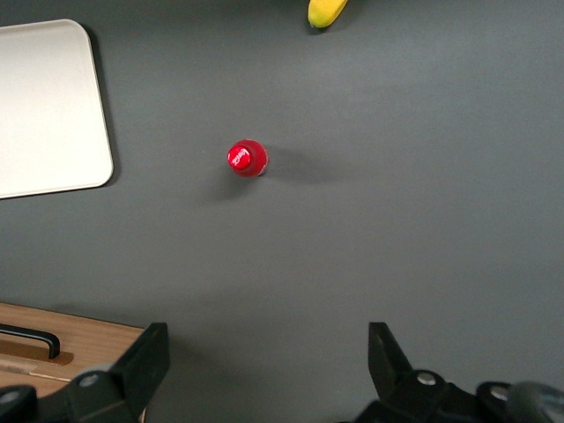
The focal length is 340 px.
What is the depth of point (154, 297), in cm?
58.7
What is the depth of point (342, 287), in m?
0.585
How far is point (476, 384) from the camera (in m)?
0.599
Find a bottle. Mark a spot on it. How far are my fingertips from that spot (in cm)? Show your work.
Where the fingertips would meet: pixel (264, 328), depth ≈ 15.5 cm
Bottle: pixel (248, 156), depth ≈ 41.5 cm
Ahead = object depth − fingertip depth = 41.5 − 15.5 = 26.0 cm
Right of the fingertips ≈ -3.7 cm
Down from the fingertips ≈ -12.1 cm
Straight-line distance = √(ahead² + right² + down²) = √(26.0² + (-3.7)² + (-12.1)²) = 28.9 cm
